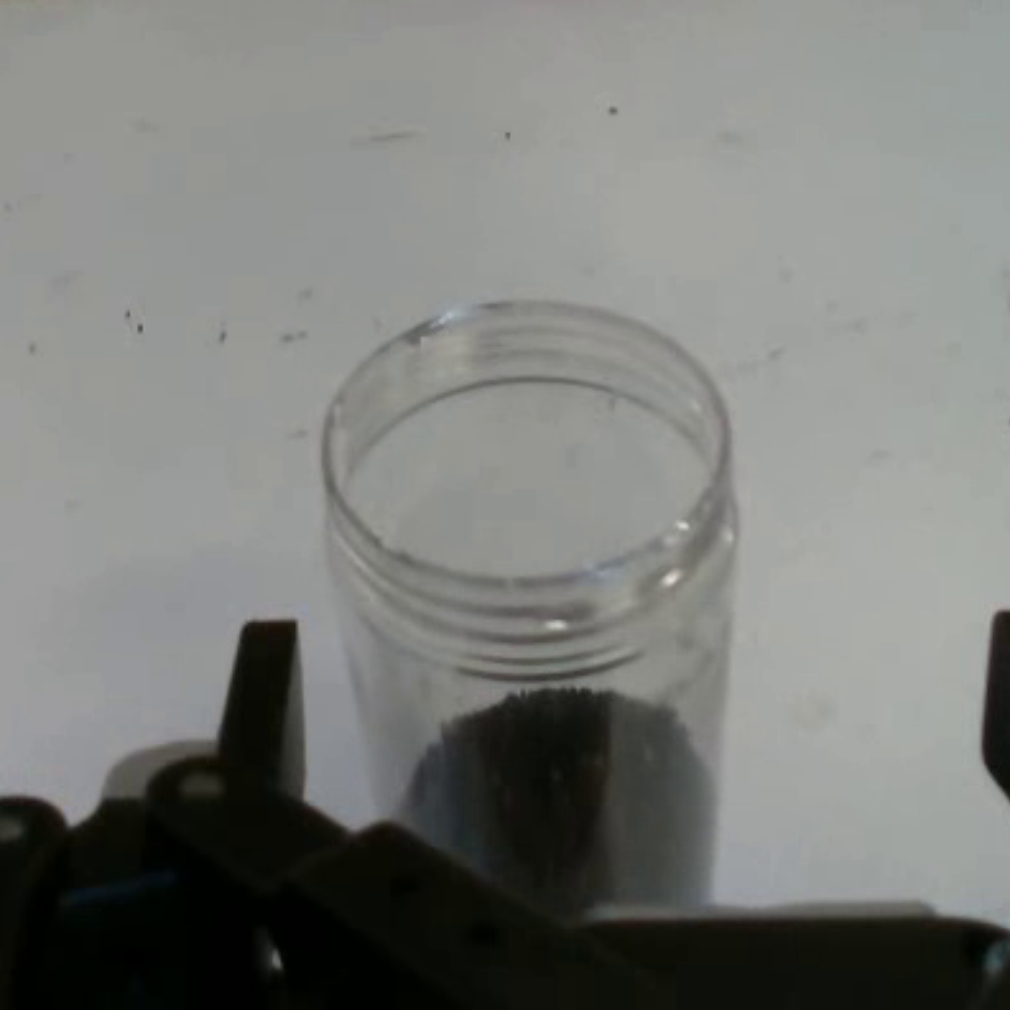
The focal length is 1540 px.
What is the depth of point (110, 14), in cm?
73.7
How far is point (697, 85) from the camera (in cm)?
62.6
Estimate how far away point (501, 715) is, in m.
0.23
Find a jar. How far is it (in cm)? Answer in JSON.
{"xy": [529, 455], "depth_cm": 26.2}
